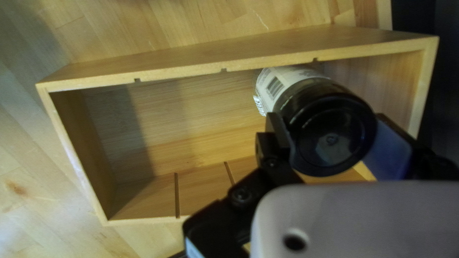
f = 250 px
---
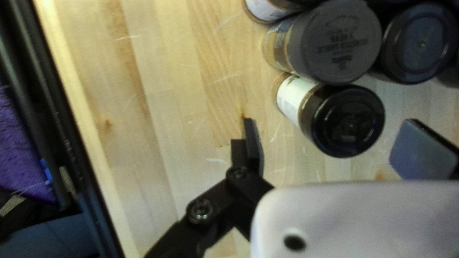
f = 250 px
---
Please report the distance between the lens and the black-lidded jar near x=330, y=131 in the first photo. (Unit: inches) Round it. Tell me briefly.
6 inches or so.
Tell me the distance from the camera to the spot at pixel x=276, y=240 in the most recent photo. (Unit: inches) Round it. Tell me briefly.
3 inches.
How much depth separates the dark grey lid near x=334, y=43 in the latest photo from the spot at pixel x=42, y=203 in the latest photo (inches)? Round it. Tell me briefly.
Approximately 5 inches.
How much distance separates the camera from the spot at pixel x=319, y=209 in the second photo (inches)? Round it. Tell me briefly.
3 inches from the camera.
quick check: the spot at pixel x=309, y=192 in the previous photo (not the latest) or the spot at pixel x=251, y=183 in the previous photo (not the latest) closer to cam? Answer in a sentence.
The nearer one is the spot at pixel x=309, y=192 in the previous photo (not the latest).
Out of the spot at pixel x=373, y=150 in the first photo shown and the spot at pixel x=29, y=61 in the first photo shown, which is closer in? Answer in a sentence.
It looks like the spot at pixel x=373, y=150 in the first photo shown is nearer.
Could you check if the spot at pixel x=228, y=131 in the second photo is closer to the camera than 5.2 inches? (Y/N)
N.
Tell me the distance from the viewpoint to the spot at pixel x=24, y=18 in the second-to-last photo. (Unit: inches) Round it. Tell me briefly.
8 inches.
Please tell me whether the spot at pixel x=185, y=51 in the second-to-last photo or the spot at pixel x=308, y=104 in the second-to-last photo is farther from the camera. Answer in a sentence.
The spot at pixel x=185, y=51 in the second-to-last photo is deeper.
